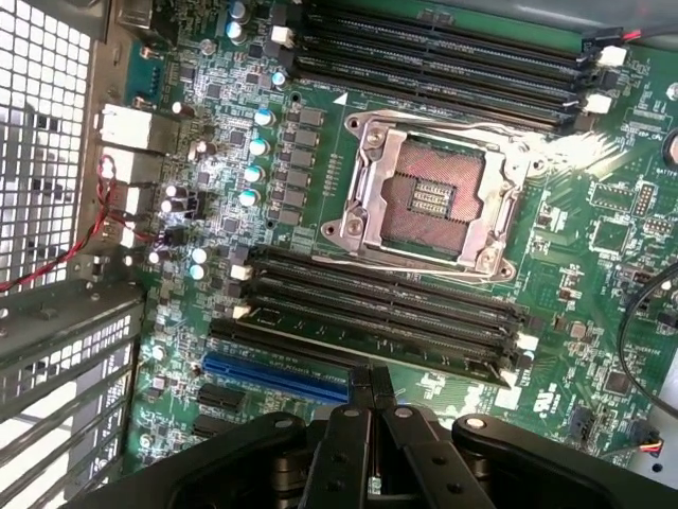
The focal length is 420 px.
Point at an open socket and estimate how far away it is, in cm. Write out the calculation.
Location: (429, 196)
Edge pixels: (351, 179), (516, 207)
Size in pixels = √((516 − 351)² + (207 − 179)²) = 167 px
Real size ≈ 8.3 cm
Distance = focal length × real size ÷ size in pixels = 420 × 8.3 ÷ 167 = 20.9 cm
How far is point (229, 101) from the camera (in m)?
0.216
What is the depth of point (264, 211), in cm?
22.3
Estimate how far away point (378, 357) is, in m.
0.203
